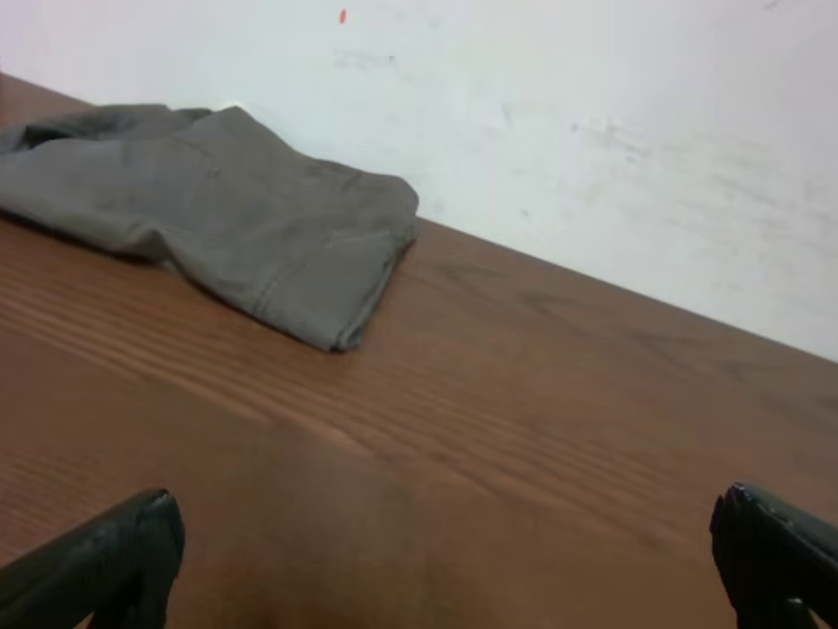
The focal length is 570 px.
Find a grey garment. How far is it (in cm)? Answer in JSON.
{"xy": [178, 186], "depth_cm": 42.7}
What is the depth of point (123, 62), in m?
0.573
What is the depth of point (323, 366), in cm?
37.1
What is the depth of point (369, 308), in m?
0.398
